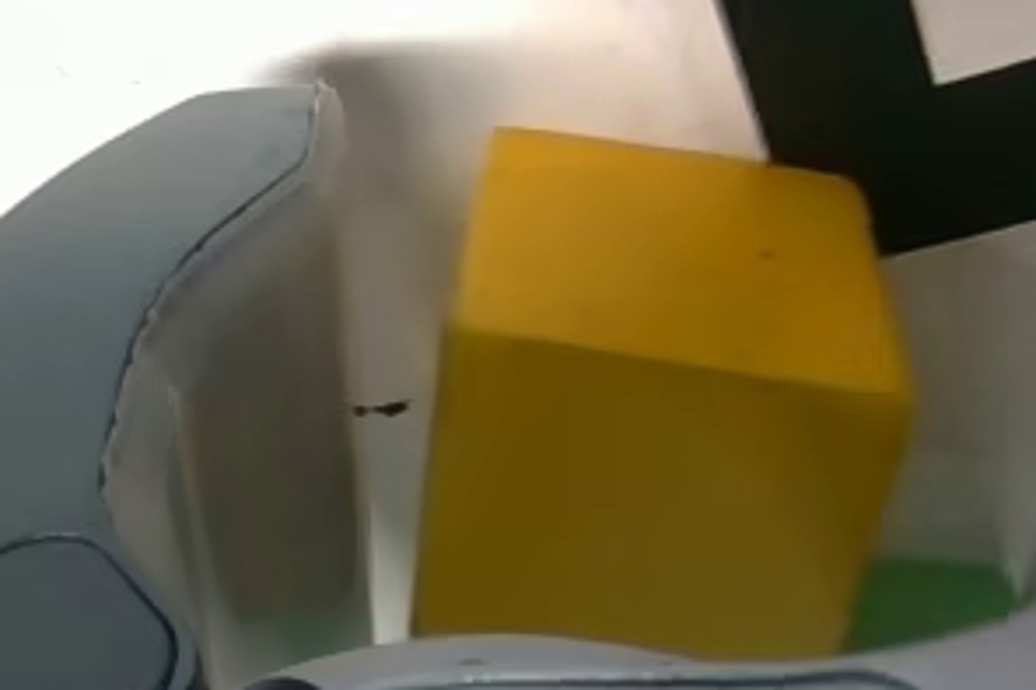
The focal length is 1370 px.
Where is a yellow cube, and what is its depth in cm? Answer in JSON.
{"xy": [673, 390], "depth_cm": 11.7}
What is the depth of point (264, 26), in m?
0.151
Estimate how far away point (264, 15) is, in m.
0.150
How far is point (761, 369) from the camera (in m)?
0.116
